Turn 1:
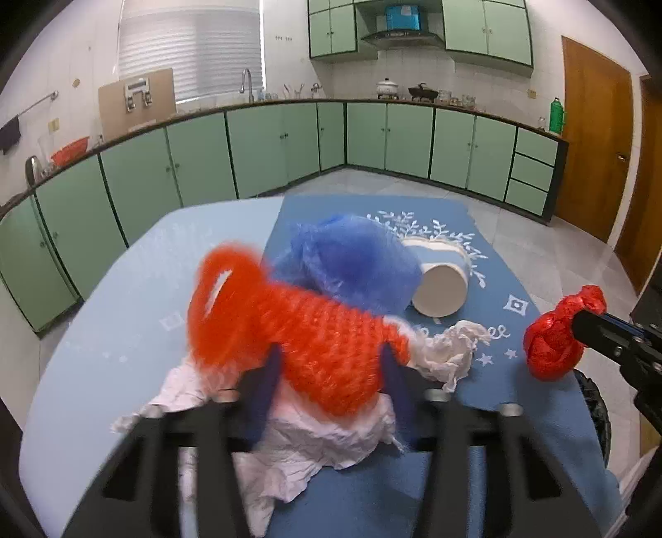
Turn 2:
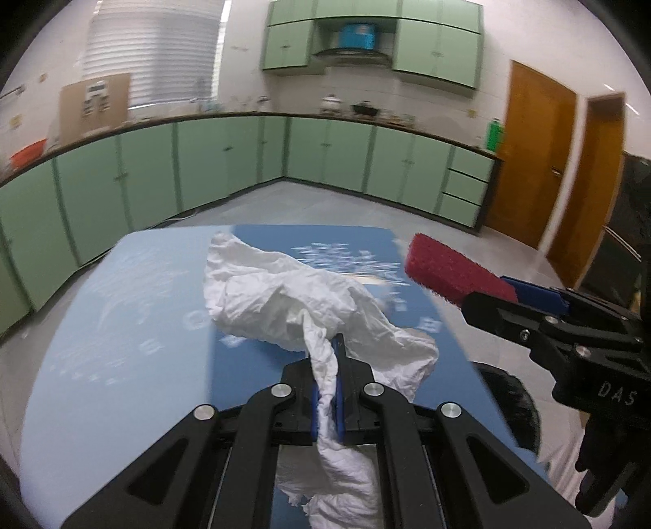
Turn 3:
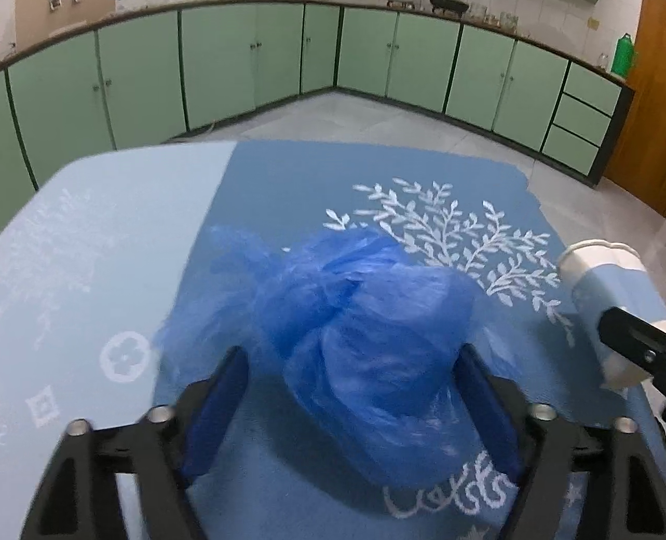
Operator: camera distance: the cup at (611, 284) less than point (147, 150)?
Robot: Yes
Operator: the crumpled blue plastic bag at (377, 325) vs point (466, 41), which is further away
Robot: Point (466, 41)
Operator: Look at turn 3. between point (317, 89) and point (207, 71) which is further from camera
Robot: Point (317, 89)
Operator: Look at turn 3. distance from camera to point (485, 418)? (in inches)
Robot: Around 3.0 inches
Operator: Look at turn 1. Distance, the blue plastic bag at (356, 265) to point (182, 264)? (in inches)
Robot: Around 9.3 inches
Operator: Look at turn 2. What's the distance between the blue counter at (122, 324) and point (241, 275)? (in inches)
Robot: Around 9.8 inches
